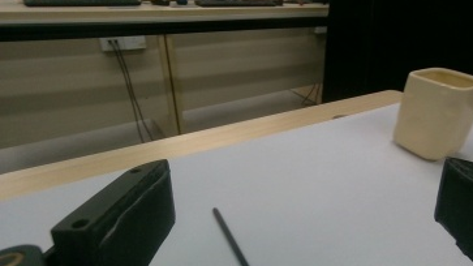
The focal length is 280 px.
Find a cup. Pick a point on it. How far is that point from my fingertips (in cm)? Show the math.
Where the fingertips would meet: pixel (300, 170), depth ≈ 11.4 cm
Cup: pixel (446, 93), depth ≈ 34.4 cm
Forward = object depth - fingertip depth = 34.4 - 11.4 = 23.0 cm
Right of the fingertips ≈ 19.8 cm
Down from the fingertips ≈ -7.9 cm
Distance = sqrt(forward^2 + right^2 + down^2) = sqrt(23.0^2 + 19.8^2 + (-7.9)^2) = 31.4 cm
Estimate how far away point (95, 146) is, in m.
1.383
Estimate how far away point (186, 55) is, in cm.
138.4
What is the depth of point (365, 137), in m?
0.451
